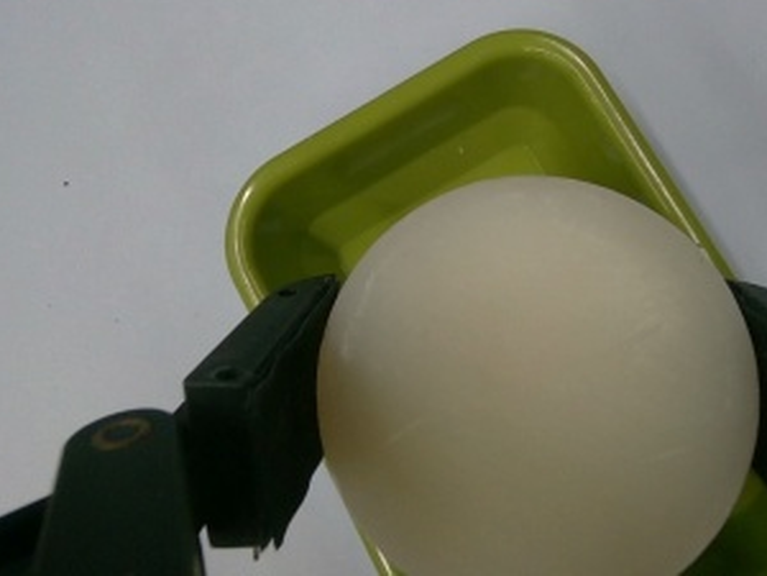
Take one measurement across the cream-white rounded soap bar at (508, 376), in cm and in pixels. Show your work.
Real span: about 6.2 cm
Edge pixels: (320, 376), (755, 376)
Span in pixels = 755 - 320 = 435 px
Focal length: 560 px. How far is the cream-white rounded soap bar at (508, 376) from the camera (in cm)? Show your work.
Distance = focal length * real span / span in pixels = 560 * 6.2 / 435 = 8.0 cm
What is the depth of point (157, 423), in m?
0.065
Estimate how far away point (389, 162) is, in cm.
13.3
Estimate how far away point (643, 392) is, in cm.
7.3
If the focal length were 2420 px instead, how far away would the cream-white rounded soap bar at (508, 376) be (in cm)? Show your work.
Distance = focal length * real span / span in pixels = 2420 * 6.2 / 435 = 34.5 cm
